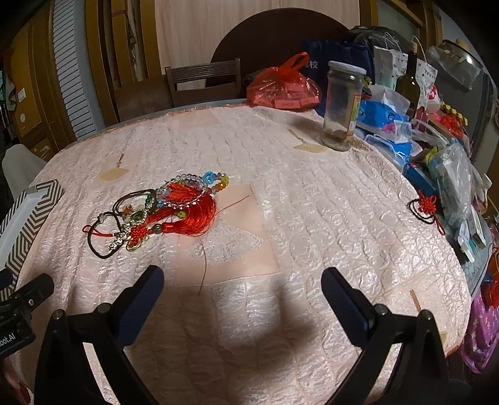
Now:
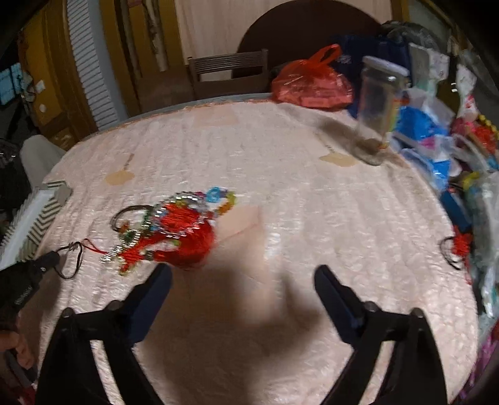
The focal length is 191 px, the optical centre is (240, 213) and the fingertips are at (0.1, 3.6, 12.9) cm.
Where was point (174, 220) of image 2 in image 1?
[178, 196]
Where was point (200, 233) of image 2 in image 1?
[203, 205]
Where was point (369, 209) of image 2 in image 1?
[341, 181]
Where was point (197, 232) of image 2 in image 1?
[201, 203]
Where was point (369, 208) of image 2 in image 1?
[341, 181]
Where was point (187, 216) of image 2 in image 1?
[190, 192]
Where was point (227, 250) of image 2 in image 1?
[228, 216]
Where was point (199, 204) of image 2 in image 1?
[198, 182]
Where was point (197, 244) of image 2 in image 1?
[201, 214]
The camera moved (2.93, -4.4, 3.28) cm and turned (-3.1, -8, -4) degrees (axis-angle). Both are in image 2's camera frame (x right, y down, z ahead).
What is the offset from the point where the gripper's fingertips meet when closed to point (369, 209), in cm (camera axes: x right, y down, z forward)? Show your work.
Same point in image 1: (341, 181)
Lens distortion: too large to triangulate
Estimated depth: about 20.0 cm
Right of the camera: about 16.1 cm
Down from the camera: about -0.5 cm
From the fingertips = (right, down, depth) - fingertips = (16.1, -0.5, 20.0) - (0.1, 3.6, 12.9) = (16.0, -4.1, 7.1) cm
Would closing now pinch that exact spot? no
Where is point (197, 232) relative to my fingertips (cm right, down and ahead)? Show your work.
Same point in image 1: (201, 203)
Lens distortion: small
Without the rotation = (201, 203) rotated by (3.1, 8, 4) degrees = (229, 191)
Shift in y = 191 - 232 = -41 px
Pixels from centre = 191 - 213 = -22 px
Depth = (focal length * move down - pixels from centre * move ahead) / shift = (191 * (-4.4) - (-22) * 3.28) / (-41) = (-840.4 - (-72.16)) / (-41) = -768.24 / (-41) = 18.7 cm
Right of the camera = (x - centre x) * depth / focal length = (197 - 240) * 18.7 / 191 = -4.2 cm
Down from the camera = (y - centre y) * depth / focal length = (232 - 213) * 18.7 / 191 = 1.9 cm
From the fingertips = (right, down, depth) - fingertips = (-4.2, 1.9, 18.7) - (0.1, 3.6, 12.9) = (-4.3, -1.7, 5.8) cm
Would closing now pinch that exact spot? no
